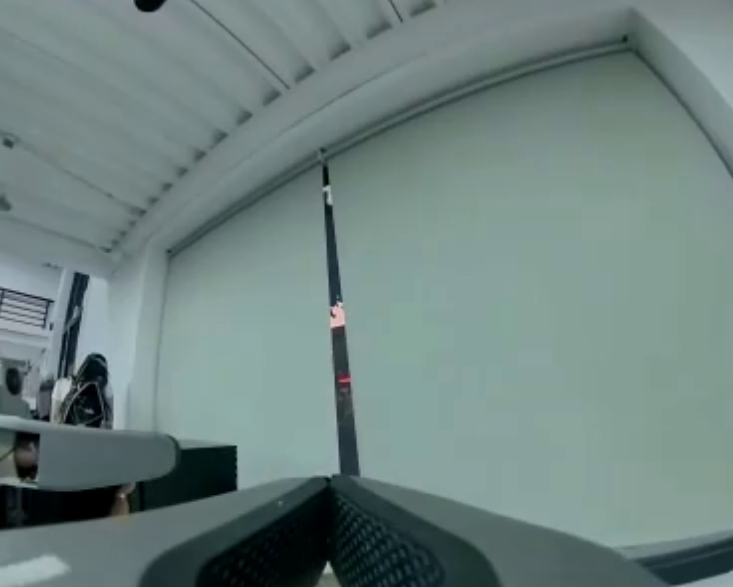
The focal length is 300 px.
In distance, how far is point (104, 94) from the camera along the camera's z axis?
1.239m

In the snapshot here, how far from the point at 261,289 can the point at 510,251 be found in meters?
1.248

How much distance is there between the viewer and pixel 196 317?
6.209 ft

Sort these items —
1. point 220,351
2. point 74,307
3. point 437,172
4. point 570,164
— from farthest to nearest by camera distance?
point 74,307 → point 220,351 → point 437,172 → point 570,164

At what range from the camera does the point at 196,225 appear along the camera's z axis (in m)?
2.128

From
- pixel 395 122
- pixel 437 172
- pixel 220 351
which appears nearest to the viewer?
pixel 437 172

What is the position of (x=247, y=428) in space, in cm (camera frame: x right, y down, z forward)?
(-61.1, 70.3, 138.4)

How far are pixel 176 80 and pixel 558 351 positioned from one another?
7.327ft

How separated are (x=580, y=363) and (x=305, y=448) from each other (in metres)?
1.123

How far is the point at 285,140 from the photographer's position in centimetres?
156.7

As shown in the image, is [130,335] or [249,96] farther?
[130,335]

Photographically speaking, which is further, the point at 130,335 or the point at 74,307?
the point at 74,307

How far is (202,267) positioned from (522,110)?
215.5 centimetres

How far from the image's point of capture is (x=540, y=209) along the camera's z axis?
3.388ft

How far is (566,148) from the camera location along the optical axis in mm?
1031

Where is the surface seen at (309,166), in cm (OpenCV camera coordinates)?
(-31.8, -75.1, 168.8)

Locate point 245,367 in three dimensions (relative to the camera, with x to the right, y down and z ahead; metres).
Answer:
(-0.655, 0.397, 1.517)

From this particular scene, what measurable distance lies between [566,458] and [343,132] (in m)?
1.762

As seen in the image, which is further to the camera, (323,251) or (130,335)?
(130,335)

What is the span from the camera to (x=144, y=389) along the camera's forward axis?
1894mm

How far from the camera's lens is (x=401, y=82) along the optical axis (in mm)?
1317

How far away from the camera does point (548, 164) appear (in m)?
1.055

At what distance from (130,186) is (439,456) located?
2.794 m
